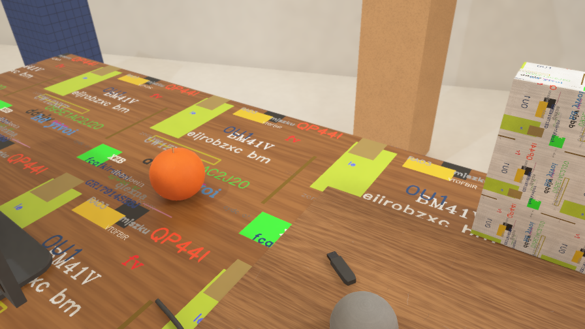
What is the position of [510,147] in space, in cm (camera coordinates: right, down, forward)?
(25.1, -1.9, 50.0)

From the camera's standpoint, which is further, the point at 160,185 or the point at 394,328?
the point at 160,185

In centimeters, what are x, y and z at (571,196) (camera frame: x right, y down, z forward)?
(31.3, 3.6, 48.6)

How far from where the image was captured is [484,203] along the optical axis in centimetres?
55.1

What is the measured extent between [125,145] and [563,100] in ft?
2.23

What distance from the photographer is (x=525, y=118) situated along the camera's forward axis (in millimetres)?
475

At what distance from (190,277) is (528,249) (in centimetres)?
42.4

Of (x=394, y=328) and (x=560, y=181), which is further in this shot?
(x=560, y=181)

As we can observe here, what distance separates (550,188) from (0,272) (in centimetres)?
53.6

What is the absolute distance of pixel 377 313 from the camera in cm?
40.0

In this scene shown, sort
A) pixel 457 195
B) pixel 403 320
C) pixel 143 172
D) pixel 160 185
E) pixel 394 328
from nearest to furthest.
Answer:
pixel 394 328, pixel 403 320, pixel 160 185, pixel 457 195, pixel 143 172

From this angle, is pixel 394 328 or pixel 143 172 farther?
pixel 143 172

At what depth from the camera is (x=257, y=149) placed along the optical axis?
77.6cm

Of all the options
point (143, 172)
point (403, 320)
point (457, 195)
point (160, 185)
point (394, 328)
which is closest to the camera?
point (394, 328)

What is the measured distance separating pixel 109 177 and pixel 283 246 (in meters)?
0.33

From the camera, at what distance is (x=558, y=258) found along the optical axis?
0.53 meters

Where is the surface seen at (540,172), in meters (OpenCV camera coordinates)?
(0.282, 0.009, 0.493)

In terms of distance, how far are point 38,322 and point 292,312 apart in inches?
10.98

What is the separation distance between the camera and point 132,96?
38.46 inches

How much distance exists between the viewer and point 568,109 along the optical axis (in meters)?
0.45

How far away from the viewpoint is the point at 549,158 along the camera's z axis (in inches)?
18.93

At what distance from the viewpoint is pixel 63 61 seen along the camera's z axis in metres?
1.18

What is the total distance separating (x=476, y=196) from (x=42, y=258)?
0.60 m
